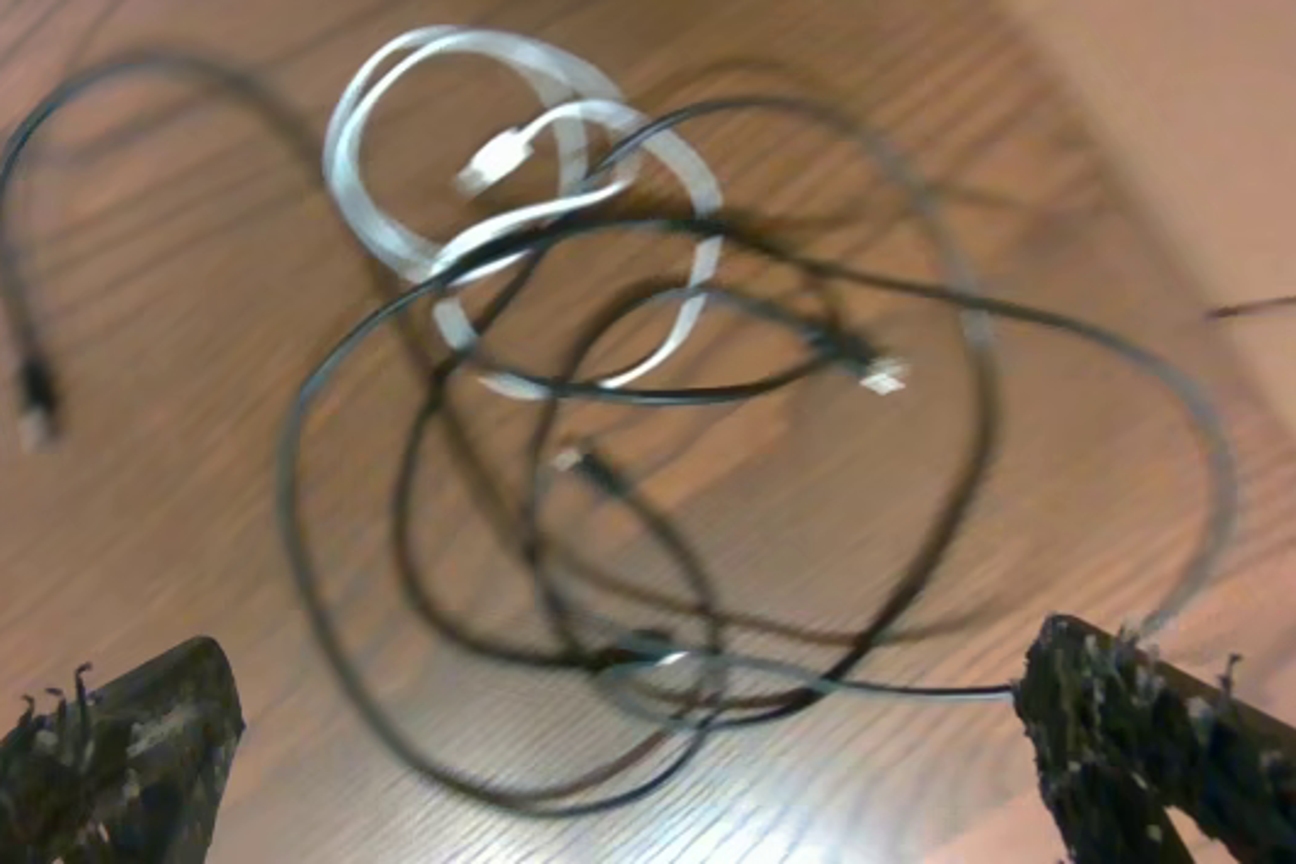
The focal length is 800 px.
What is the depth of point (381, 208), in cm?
33.1
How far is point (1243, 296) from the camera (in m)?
0.329
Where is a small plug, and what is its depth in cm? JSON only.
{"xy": [506, 152], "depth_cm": 33.1}
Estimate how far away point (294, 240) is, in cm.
33.1
